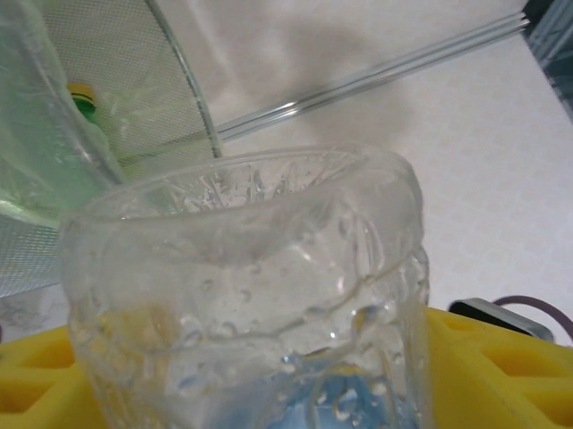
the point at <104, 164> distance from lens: 16.1 cm.
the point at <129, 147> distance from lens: 38.9 cm.
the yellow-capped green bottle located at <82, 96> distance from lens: 35.6 cm.
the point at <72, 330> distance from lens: 7.3 cm.
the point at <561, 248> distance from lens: 69.7 cm.
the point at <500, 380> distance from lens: 5.9 cm.
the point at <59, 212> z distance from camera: 17.0 cm.
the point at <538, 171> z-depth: 73.7 cm.
